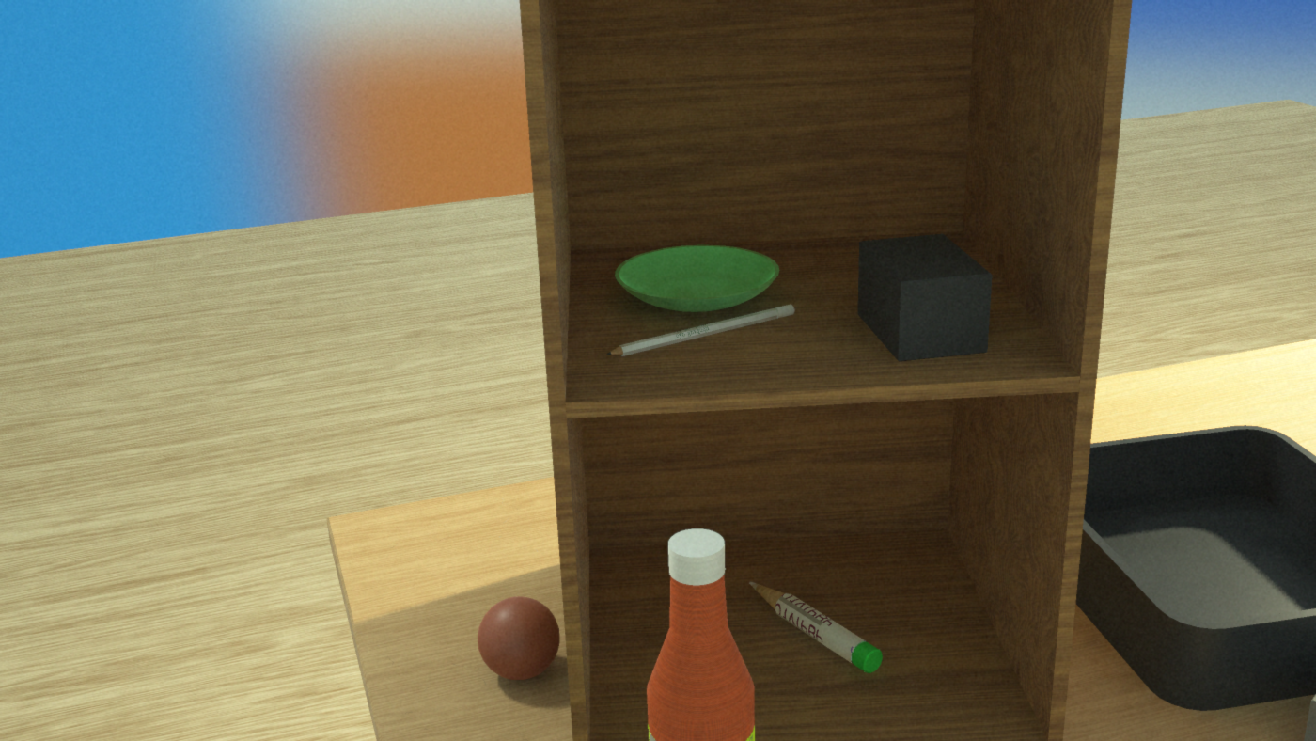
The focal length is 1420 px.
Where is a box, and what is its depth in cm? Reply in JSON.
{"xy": [924, 297], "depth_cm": 85.1}
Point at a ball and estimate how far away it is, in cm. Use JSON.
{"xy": [518, 638], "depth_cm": 100.7}
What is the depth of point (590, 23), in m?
1.021
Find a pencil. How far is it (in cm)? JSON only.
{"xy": [702, 331], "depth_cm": 91.0}
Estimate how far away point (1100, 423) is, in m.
1.398
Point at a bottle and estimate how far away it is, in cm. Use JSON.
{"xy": [699, 653], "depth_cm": 76.3}
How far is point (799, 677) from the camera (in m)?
1.013
